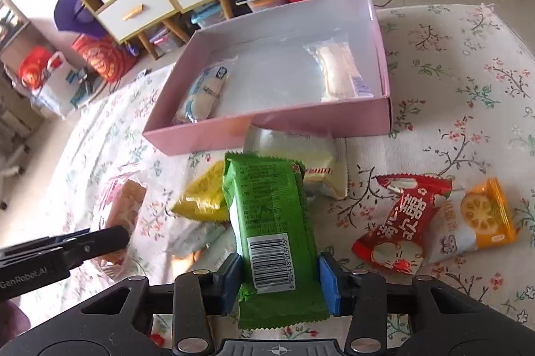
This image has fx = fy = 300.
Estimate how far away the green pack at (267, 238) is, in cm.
13.1
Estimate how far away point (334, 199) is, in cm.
22.8
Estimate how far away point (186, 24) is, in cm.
111.6
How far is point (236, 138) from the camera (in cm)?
27.7
